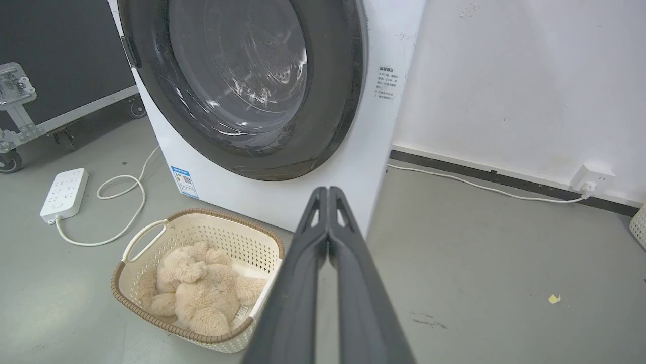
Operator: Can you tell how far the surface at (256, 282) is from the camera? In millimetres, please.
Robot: That's 537 mm.
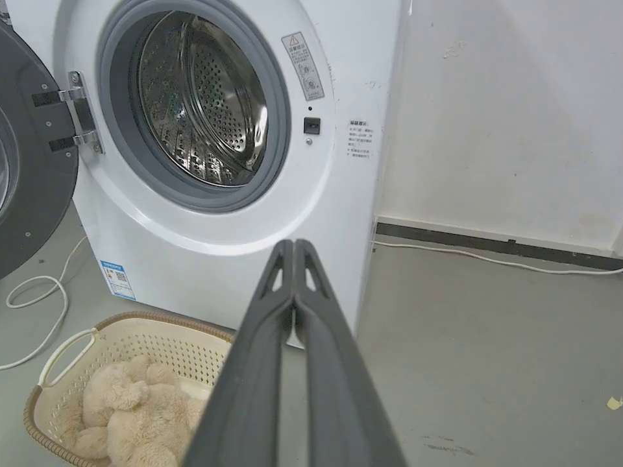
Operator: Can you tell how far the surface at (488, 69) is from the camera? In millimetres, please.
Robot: That's 768 mm.
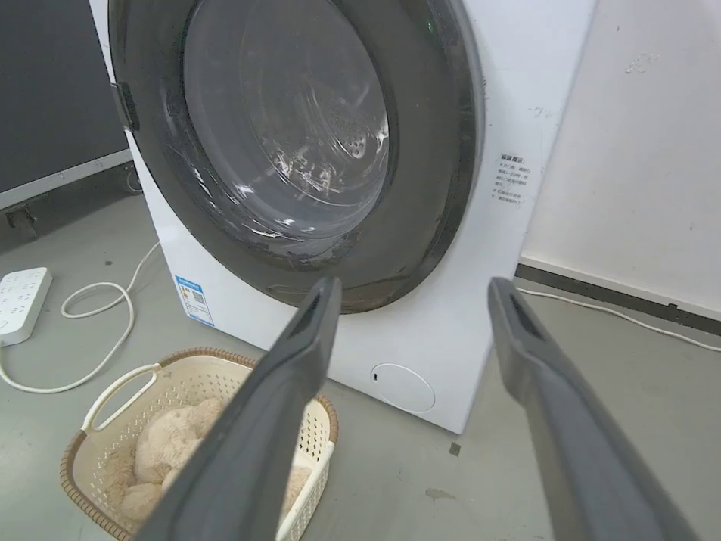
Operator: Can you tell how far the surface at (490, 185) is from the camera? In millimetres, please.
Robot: That's 355 mm.
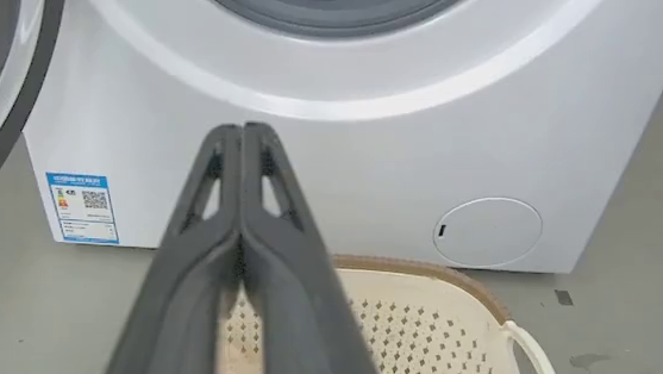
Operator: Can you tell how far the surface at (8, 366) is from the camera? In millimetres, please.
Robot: That's 584 mm.
